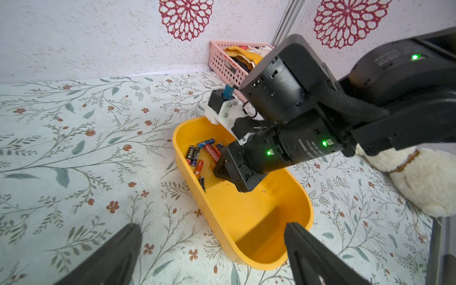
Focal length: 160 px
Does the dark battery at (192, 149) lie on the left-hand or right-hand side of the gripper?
left
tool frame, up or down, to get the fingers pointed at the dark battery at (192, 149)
down
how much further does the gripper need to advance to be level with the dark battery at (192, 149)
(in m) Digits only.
0.215
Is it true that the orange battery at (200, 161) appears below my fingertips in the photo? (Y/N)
N
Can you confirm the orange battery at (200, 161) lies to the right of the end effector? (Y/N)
N
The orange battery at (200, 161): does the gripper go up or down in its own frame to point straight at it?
down
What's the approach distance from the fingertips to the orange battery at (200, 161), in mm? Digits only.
196
